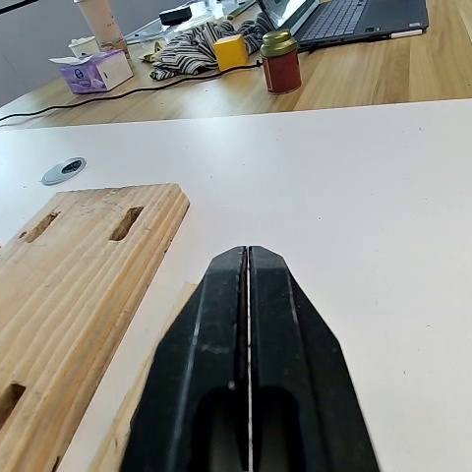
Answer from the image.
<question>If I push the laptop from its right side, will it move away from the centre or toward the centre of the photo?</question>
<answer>Toward the centre.</answer>
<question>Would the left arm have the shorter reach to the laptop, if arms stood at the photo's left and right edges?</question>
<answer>No.</answer>
